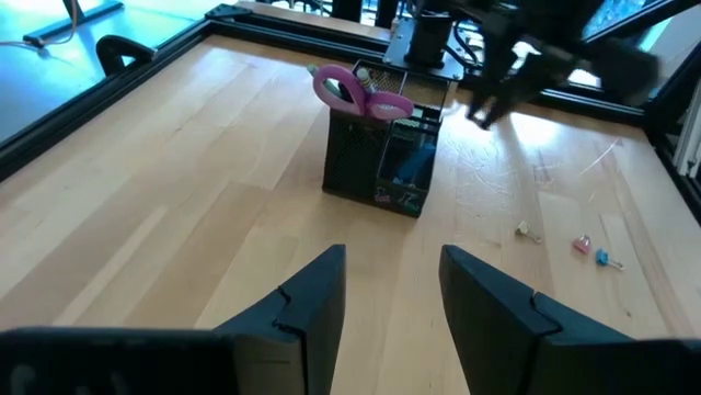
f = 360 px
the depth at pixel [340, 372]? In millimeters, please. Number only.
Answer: 252
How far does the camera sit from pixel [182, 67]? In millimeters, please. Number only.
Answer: 513
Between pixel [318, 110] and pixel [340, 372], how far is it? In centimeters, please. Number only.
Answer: 33.6
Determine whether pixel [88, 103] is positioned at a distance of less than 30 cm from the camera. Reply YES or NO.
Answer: NO
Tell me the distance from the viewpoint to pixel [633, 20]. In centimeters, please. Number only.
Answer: 44.7
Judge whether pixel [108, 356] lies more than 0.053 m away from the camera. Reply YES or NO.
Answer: NO
